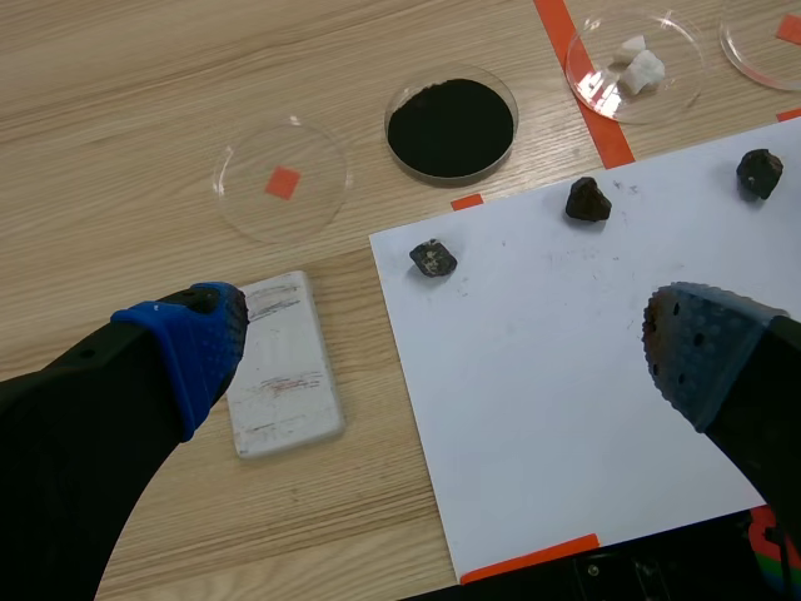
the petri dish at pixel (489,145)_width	9.0 centimeters
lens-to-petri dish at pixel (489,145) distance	32.5 centimeters
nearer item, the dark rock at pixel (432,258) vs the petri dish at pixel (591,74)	the dark rock
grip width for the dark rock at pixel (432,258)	2.6 centimeters
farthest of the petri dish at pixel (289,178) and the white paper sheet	the petri dish
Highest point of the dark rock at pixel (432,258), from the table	2.2 centimeters
